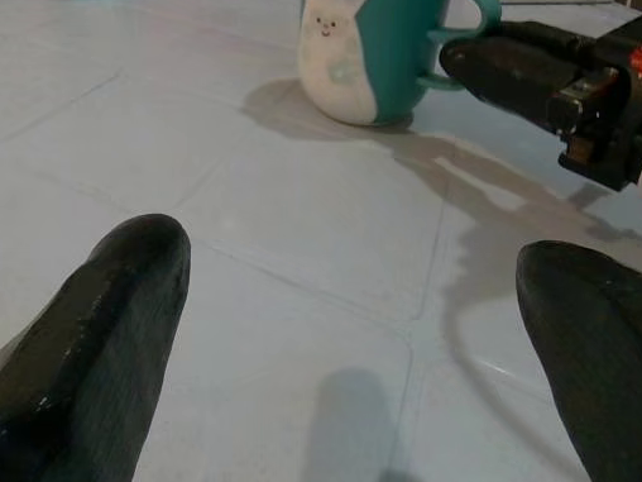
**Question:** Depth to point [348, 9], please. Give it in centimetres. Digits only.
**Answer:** 24.5

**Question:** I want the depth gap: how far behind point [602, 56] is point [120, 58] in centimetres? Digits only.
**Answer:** 15.3

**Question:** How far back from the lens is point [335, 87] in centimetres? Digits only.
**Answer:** 27.6

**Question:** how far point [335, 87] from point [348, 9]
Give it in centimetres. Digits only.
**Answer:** 4.3

